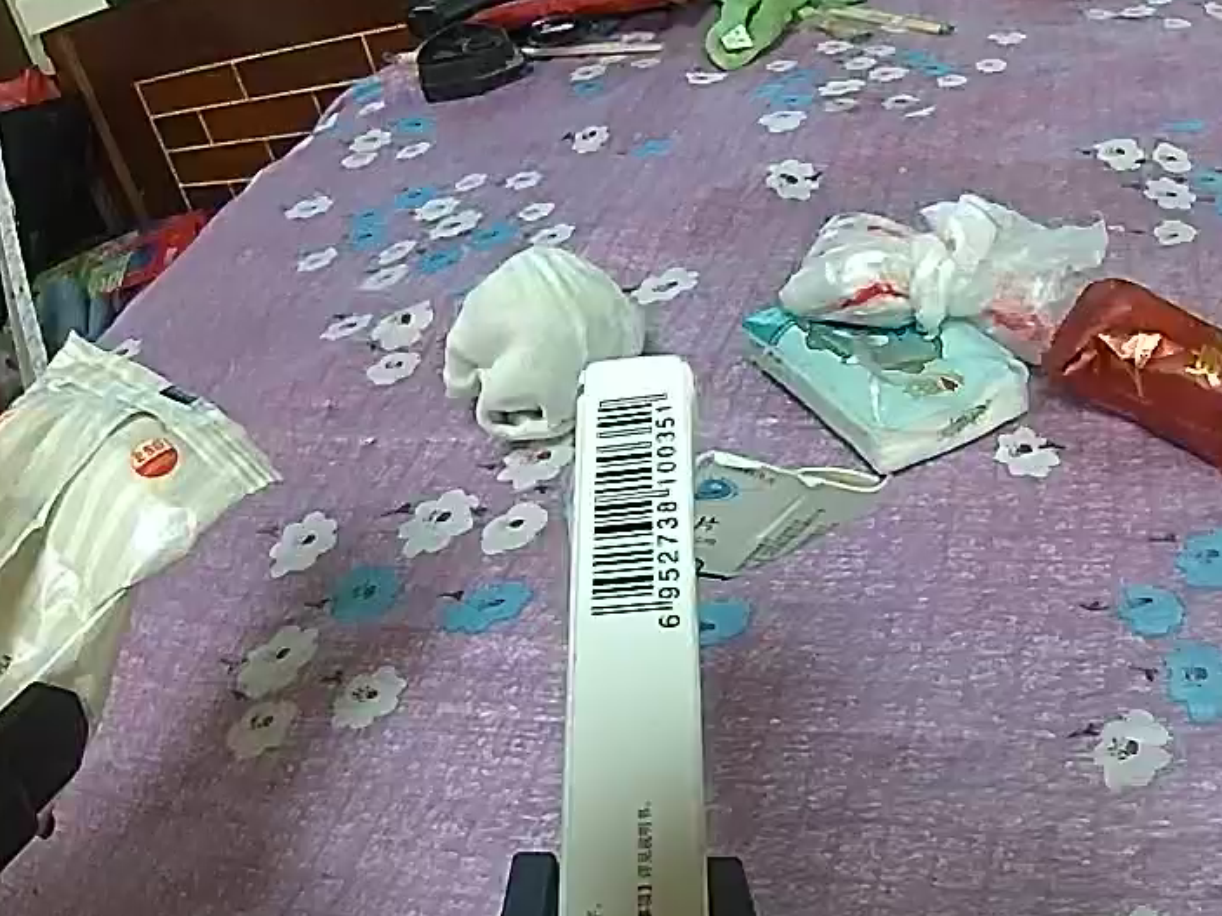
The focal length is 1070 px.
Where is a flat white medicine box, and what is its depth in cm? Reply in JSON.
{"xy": [628, 663], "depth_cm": 11.3}
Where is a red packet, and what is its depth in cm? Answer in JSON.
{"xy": [1163, 376], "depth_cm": 25.7}
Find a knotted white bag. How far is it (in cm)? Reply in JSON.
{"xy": [937, 263], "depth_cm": 28.1}
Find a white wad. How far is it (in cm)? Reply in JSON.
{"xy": [537, 341], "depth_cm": 29.6}
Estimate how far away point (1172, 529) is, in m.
0.251
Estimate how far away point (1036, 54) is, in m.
0.506
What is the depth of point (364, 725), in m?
0.263
